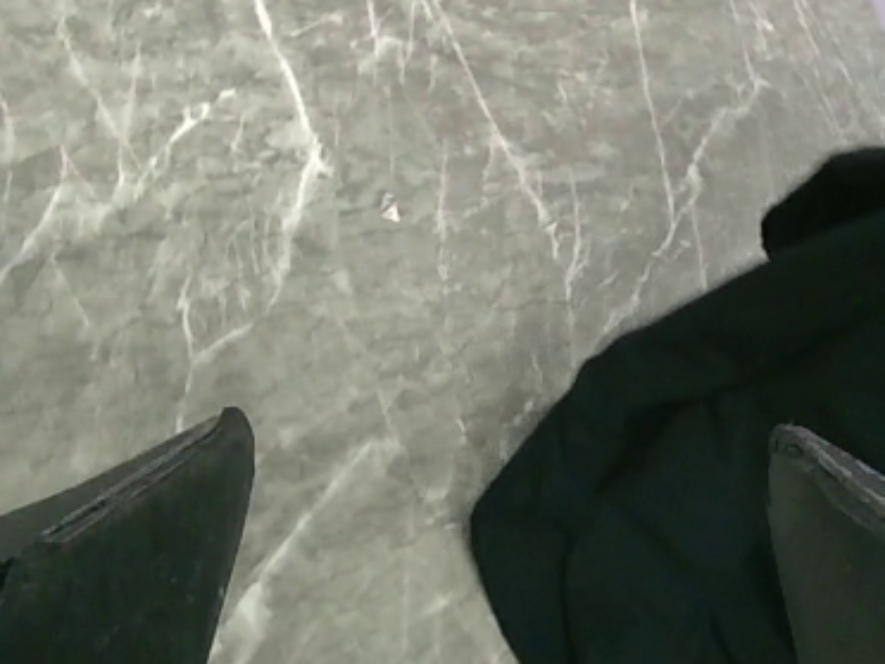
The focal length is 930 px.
How far do I need to slide sideways to line up with the dark fabric at (624,605), in cm? Return JSON. Count left as positive.
Answer:
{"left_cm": -4.0}
how far till the fingertips are even with the dark fabric at (624,605)
In cm, please. Return JSON.
Answer:
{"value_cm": 8.7}
